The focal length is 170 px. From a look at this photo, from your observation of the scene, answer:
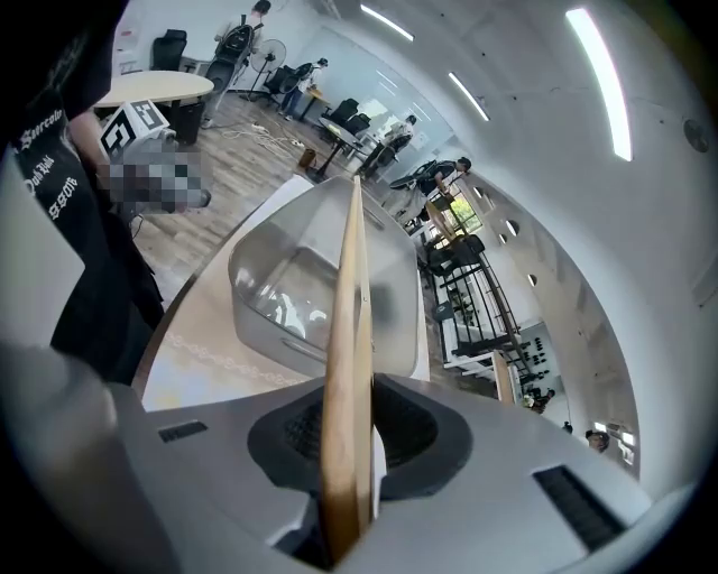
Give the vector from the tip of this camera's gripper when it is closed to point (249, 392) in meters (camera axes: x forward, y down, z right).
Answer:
(0.136, 0.132, -0.192)

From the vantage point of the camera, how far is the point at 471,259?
88.84 inches

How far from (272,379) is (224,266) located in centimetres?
25.8

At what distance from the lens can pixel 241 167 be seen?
153.2 centimetres

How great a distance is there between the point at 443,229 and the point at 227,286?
305.3cm

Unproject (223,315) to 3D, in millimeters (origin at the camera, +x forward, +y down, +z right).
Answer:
(272, 50, -263)

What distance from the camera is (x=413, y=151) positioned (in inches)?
167.82

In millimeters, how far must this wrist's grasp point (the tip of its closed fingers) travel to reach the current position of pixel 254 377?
268

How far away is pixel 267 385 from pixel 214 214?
64.66 inches

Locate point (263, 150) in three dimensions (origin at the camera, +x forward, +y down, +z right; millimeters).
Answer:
(1904, -2090, -1464)

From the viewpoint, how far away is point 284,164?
2.10 metres

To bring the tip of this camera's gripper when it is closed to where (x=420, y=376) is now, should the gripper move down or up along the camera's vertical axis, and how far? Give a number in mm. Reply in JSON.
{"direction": "down", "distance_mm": 270}

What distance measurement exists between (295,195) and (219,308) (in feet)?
1.60

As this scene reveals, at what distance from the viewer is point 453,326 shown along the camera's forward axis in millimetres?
2433

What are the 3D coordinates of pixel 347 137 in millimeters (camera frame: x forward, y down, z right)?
(1728, -1952, -172)

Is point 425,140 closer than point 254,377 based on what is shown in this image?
No

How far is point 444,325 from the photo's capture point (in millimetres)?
2376

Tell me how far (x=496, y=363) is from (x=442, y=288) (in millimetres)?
1594

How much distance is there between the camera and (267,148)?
1998 millimetres

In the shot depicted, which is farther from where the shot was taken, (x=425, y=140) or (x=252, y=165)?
(x=425, y=140)

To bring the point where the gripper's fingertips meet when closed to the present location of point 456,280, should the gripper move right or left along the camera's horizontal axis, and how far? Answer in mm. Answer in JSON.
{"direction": "right", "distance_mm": 1748}

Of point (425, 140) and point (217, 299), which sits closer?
point (217, 299)

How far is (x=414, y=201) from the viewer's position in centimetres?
277.5

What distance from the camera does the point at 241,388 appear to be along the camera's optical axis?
0.782 ft

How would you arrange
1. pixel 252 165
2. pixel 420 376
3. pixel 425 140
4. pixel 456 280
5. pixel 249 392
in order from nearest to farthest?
pixel 249 392 < pixel 420 376 < pixel 252 165 < pixel 456 280 < pixel 425 140

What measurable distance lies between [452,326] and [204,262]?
9.362 ft

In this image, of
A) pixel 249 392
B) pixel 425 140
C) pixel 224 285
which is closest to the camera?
pixel 249 392
